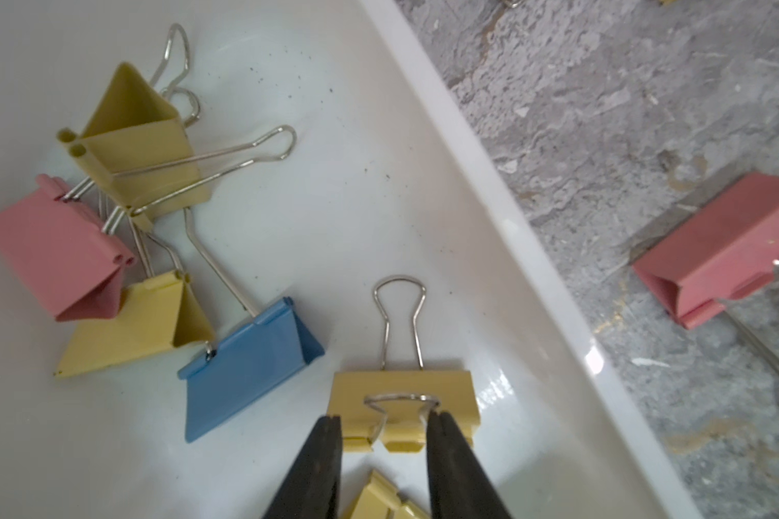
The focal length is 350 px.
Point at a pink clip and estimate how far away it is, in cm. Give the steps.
Position in the image: (68, 262)
Endpoints: (20, 200), (116, 314)
Span in pixels = √((116 − 20)² + (314 − 200)²) = 149 px
Actual span ≈ 4.9 cm
Depth = focal length × actual span ÷ span in pixels = 350 × 4.9 ÷ 149 = 11.5 cm
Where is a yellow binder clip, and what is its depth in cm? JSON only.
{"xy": [373, 397], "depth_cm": 12.0}
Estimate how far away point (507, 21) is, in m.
0.122
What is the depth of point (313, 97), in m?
0.124
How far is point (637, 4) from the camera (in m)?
0.119
